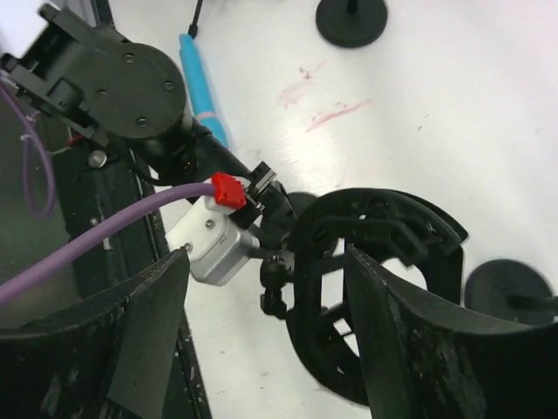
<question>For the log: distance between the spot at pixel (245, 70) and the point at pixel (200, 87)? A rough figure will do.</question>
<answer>Between the spot at pixel (245, 70) and the point at pixel (200, 87), the distance is 0.08 m.</answer>
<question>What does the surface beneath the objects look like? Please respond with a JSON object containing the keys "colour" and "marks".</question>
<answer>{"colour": "white", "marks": "faint reddish smears"}</answer>
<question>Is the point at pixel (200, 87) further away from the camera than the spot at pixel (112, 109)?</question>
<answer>yes</answer>
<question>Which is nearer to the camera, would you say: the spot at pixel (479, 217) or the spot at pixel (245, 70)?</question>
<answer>Comparing the spot at pixel (479, 217) with the spot at pixel (245, 70), the nearer to the camera is the spot at pixel (479, 217).</answer>
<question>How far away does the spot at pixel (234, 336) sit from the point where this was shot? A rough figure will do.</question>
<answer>The distance from the camera to the spot at pixel (234, 336) is 0.47 m.</answer>
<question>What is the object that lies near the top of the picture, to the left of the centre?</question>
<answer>It is a slender, light blue object that resembles a pen or marker.</answer>
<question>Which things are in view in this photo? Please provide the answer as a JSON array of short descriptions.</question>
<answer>["black gripper fingers", "black open-framed object with a curved outline", "jointed black mechanical arm", "white block-shaped component", "red connector", "purple cable", "slender light blue object", "black round bases"]</answer>
